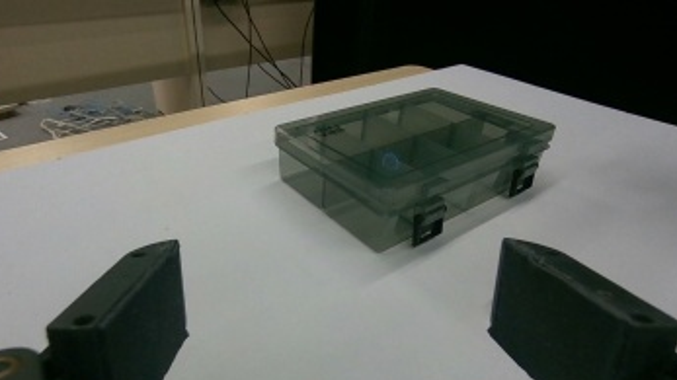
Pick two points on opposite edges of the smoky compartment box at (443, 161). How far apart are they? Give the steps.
True size ≈ 21.1 cm
Endpoints: (303, 195), (552, 136)
Apparent size = √((552 − 303)² + (195 − 136)²) = 256 px
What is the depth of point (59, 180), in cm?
36.1
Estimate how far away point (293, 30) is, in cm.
186.1
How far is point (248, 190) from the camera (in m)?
0.357
